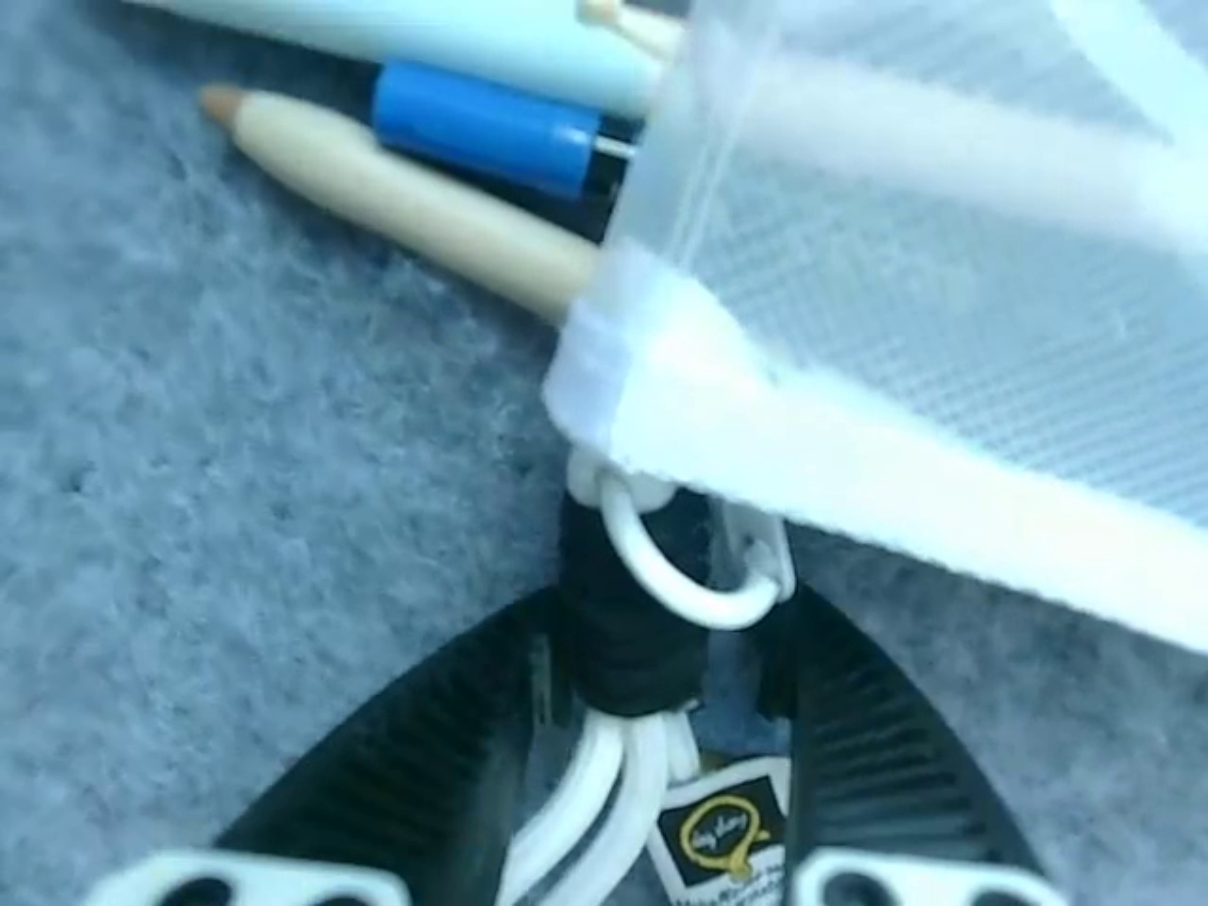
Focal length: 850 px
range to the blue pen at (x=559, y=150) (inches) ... 3.8
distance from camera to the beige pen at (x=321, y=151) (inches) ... 4.0
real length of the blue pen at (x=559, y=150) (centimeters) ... 3.0
